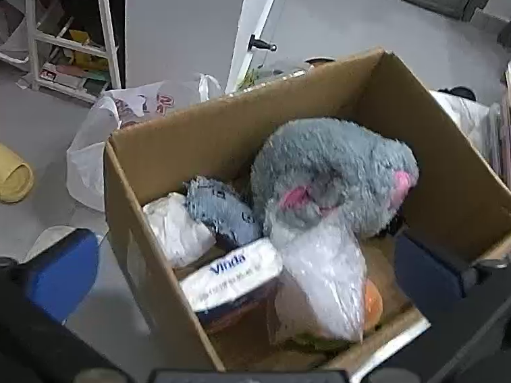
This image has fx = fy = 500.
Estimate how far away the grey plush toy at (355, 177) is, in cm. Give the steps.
Physical size ≈ 10.2 cm
Edge pixels: (251, 170), (415, 182)
Size in the image = √((415 - 251)² + (182 - 170)²) = 164 px
Distance = focal length · physical size / size in the image = 500 · 10.2 / 164 = 31.1 cm
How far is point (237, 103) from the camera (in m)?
0.289
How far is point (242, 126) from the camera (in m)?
0.311
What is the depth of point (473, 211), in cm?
30.1
